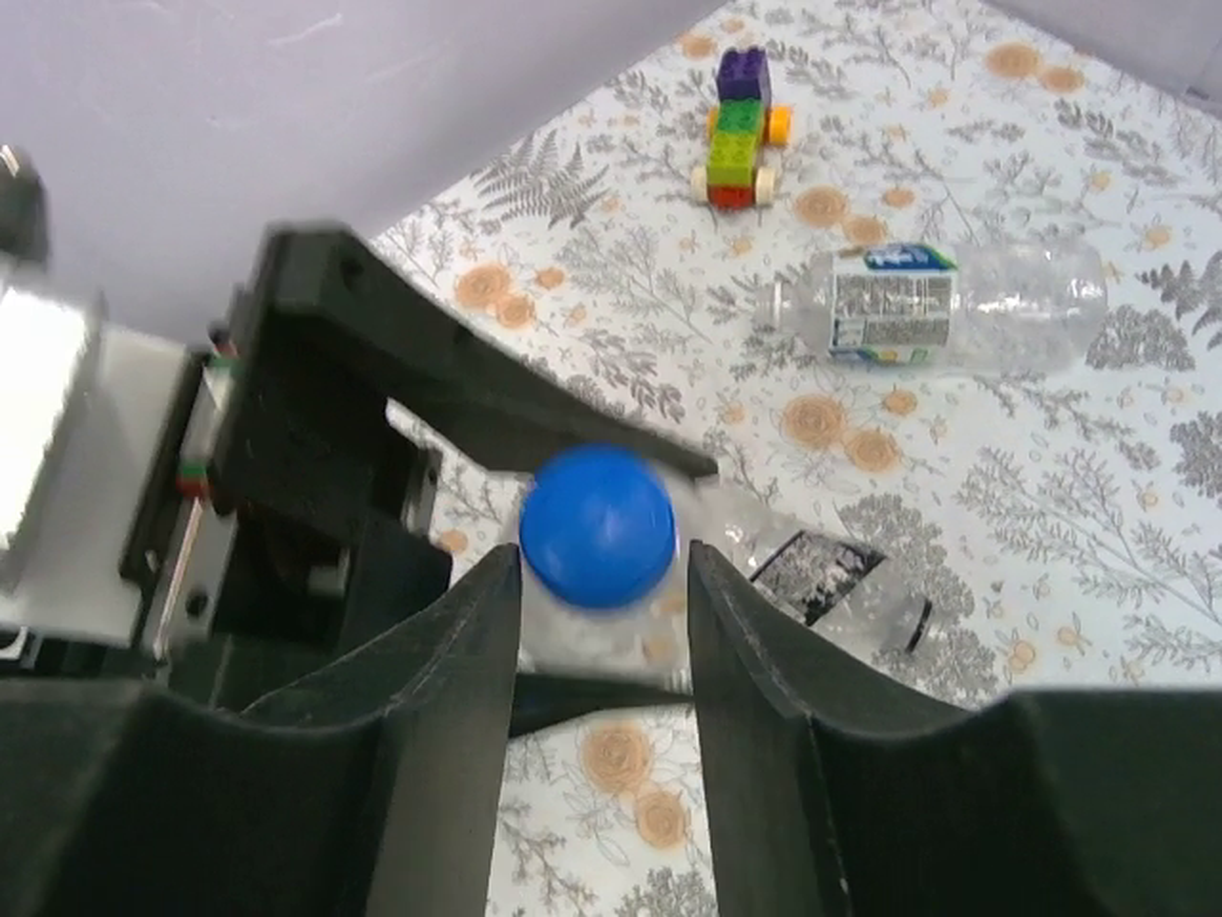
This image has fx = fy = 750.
Question: If the wrist turned the camera toward the bottle at 1020,306, would it be turning left or right?
Answer: Right.

Question: Excluding the object nearer the left edge of the view, which one remains, the bottle at 1020,306 or the round blue plastic screw cap at 596,530?
Answer: The bottle.

Question: If this were one lens of a stereo pair, which would show the smaller disparity between left and right images: the round blue plastic screw cap at 596,530 or the bottle at 1020,306?
Answer: The bottle.

